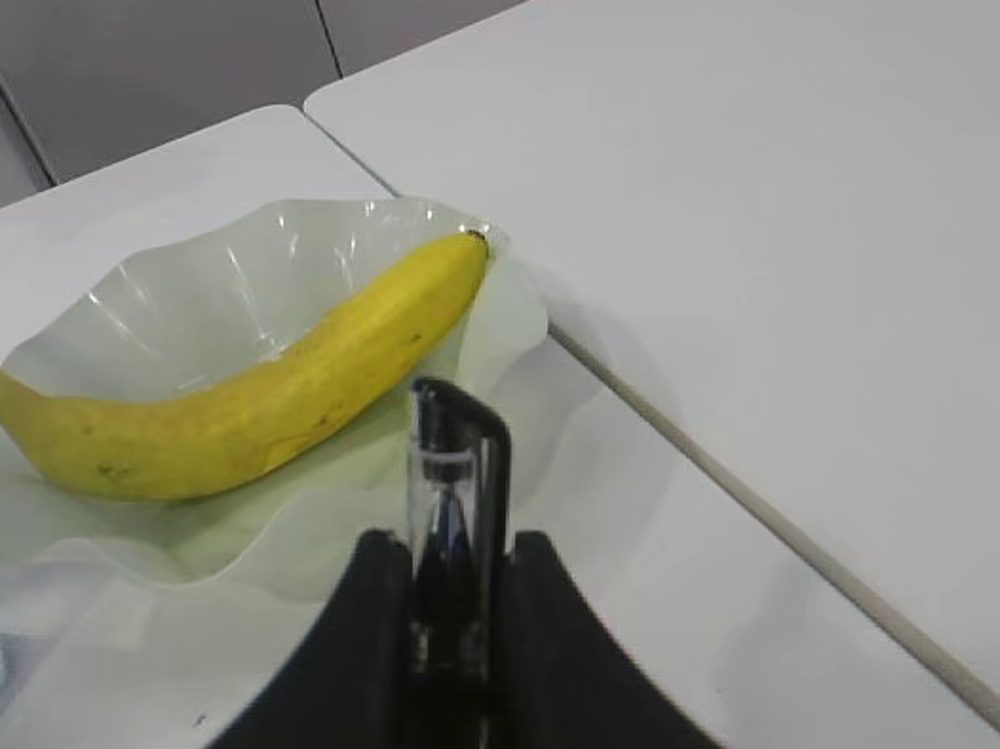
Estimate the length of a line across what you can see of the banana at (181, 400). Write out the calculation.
True size ≈ 16.0 cm
Edges: (16, 442), (443, 336)
Apparent size = sqrt((443 - 16)^2 + (442 - 336)^2) = 440 px
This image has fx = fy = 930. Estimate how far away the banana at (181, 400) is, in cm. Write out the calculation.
Depth = focal length * true size / apparent size = 930 * 16.0 / 440 = 33.8 cm
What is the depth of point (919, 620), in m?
0.26
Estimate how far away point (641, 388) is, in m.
0.37
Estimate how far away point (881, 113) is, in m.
0.49
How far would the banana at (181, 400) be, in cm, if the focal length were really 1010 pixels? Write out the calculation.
Depth = focal length * true size / apparent size = 1010 * 16.0 / 440 = 36.7 cm
